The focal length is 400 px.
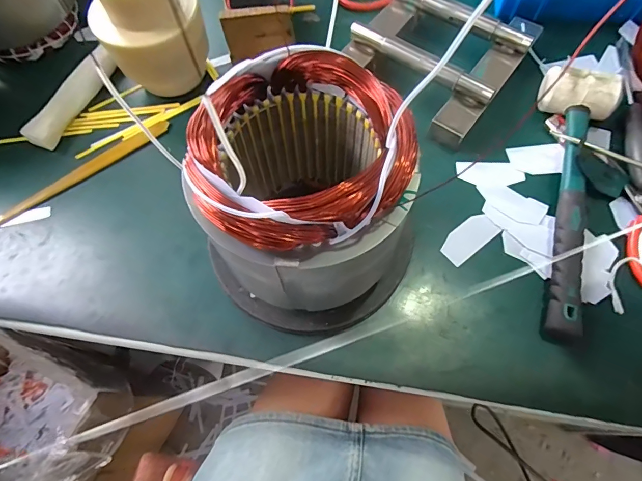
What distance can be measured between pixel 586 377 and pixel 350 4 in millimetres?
507

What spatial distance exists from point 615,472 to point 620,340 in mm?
830

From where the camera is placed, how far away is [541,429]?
0.95 m

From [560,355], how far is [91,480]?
790mm

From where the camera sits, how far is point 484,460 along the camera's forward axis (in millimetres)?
940

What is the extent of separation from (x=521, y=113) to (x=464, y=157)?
3.57 inches

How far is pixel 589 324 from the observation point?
1.171ft

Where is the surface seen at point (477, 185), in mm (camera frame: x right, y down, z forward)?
(164, -58, 414)

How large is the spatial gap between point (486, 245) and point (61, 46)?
0.57 meters

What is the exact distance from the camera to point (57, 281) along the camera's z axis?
381mm

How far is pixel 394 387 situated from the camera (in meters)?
0.35

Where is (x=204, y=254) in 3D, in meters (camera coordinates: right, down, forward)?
(-0.117, 0.014, 0.399)

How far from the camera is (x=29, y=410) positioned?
807 mm

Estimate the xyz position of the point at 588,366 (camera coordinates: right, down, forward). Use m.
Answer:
(0.234, 0.111, 0.347)

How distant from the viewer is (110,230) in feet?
1.32

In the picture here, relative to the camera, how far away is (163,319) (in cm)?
37.2

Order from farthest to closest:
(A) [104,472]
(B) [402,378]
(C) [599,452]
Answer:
(C) [599,452] > (A) [104,472] > (B) [402,378]

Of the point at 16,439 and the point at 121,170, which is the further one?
the point at 16,439

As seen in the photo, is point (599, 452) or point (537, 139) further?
point (599, 452)

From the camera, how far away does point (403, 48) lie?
44.0 cm

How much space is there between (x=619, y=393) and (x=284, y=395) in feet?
1.22

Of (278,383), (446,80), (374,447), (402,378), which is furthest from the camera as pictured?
(278,383)
